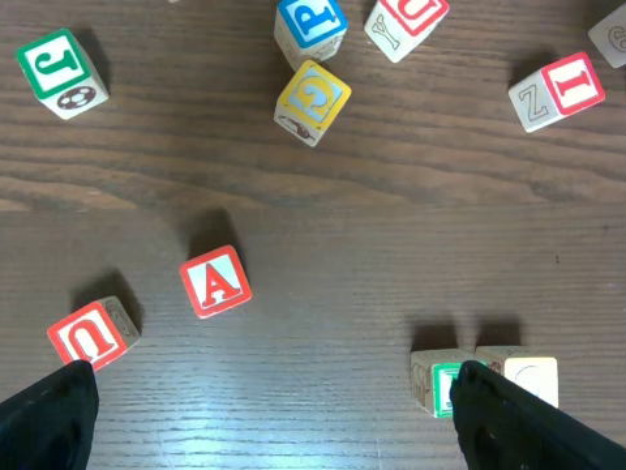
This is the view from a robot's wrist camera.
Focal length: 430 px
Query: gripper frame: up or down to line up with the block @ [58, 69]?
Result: Up
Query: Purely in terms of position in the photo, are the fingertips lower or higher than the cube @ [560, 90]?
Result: Lower
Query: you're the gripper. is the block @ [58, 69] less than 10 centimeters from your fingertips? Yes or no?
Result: No
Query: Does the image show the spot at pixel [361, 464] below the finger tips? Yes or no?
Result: Yes
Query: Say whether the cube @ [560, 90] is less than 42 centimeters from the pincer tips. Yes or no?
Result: Yes
